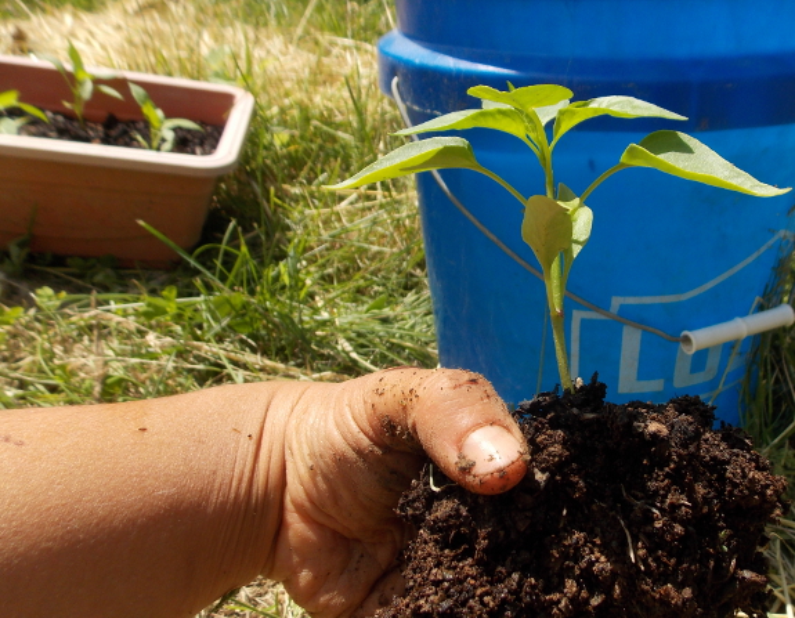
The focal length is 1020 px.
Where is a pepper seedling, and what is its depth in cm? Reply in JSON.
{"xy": [556, 208], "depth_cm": 27.9}
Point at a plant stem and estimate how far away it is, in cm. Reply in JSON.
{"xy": [560, 350], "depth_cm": 31.9}
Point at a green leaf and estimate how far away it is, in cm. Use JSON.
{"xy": [693, 163], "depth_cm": 26.9}
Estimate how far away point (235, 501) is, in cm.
37.7
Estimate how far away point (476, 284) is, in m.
0.44
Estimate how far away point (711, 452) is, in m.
0.31
